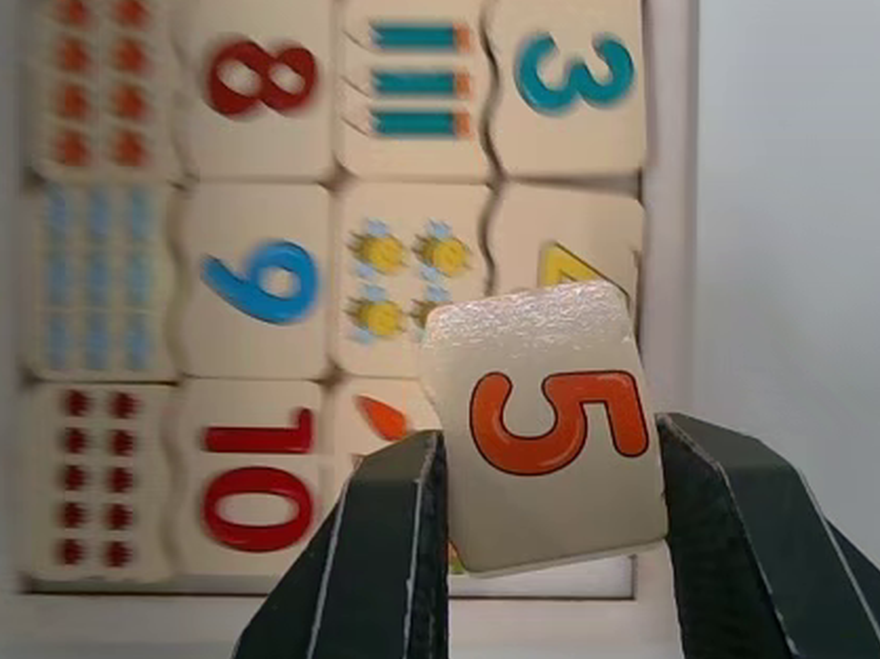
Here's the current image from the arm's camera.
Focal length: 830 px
[request] Compared to 1.5 centimetres, is the tile wider?
[reply] Yep
[request] Please report the distance between the lens and the tile. Use centimetres. Answer in a sentence.
[reply] Along the camera's viewing axis, the tile is 10.0 centimetres out.
